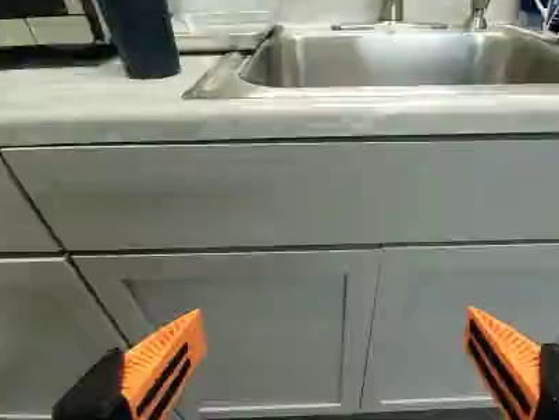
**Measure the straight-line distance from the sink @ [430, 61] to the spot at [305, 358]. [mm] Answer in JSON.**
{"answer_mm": 700}

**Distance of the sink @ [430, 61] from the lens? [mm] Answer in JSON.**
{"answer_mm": 739}

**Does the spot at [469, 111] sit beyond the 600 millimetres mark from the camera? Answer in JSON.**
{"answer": false}

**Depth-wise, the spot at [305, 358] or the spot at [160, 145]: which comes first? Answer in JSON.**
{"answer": "spot at [160, 145]"}

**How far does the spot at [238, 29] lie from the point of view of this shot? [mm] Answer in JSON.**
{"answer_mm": 794}

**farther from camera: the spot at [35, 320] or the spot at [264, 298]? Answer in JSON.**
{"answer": "spot at [35, 320]"}

